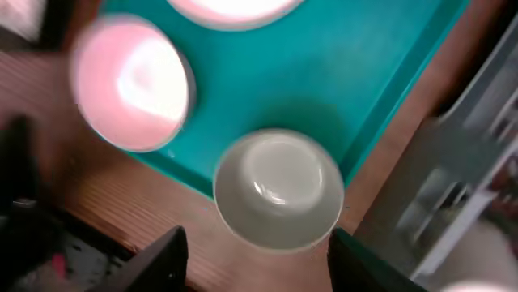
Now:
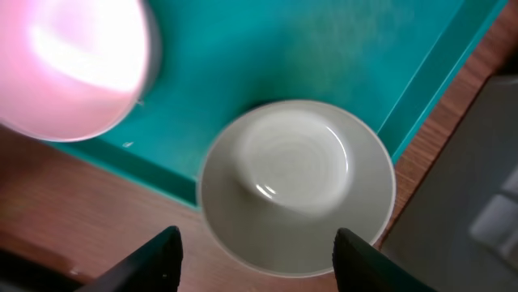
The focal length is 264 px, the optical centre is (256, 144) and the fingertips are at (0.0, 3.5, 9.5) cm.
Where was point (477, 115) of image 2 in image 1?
[416, 147]
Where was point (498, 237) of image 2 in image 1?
[413, 228]
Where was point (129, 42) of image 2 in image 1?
[177, 90]
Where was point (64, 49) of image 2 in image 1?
[138, 93]
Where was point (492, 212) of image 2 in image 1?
[408, 213]
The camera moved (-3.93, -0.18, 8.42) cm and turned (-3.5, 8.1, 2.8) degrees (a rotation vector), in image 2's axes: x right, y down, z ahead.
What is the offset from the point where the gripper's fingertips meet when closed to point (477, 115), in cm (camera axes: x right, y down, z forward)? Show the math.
Match in image 1: (416, 147)
Lens distortion: small
With the camera's turn undone = (416, 147) rotated by (3.5, -8.1, -2.8) degrees = (369, 125)
Disparity in x = 369 - 477 = -108 px
Pixels from centre = 369 - 256 = 113 px
Depth = (focal length * move right - pixels from centre * move ahead) / disparity = (264 * (-3.93) - 113 * 8.42) / (-108) = (-1037.52 - 951.46) / (-108) = -1988.98 / (-108) = 18.4 cm
Right of the camera: about 15.6 cm
Down from the camera: about -2.1 cm
Offset = (right, down, depth) - fingertips = (15.6, -2.1, 18.4) - (0.0, 3.5, 9.5) = (15.6, -5.6, 8.9) cm
If I closed now, would that point be between the fingertips? no
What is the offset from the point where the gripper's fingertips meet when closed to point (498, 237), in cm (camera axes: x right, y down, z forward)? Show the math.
Match in image 1: (413, 228)
Lens distortion: small
With the camera's turn undone = (413, 228) rotated by (3.5, -8.1, -2.8) degrees = (367, 199)
Disparity in x = 367 - 498 = -131 px
Pixels from centre = 367 - 256 = 111 px
Depth = (focal length * move right - pixels from centre * move ahead) / disparity = (264 * (-3.93) - 111 * 8.42) / (-131) = (-1037.52 - 934.62) / (-131) = -1972.14 / (-131) = 15.1 cm
Right of the camera: about 14.0 cm
Down from the camera: about 5.3 cm
Offset = (right, down, depth) - fingertips = (14.0, 5.3, 15.1) - (0.0, 3.5, 9.5) = (14.0, 1.8, 5.6) cm
If I closed now, would that point be between the fingertips? no
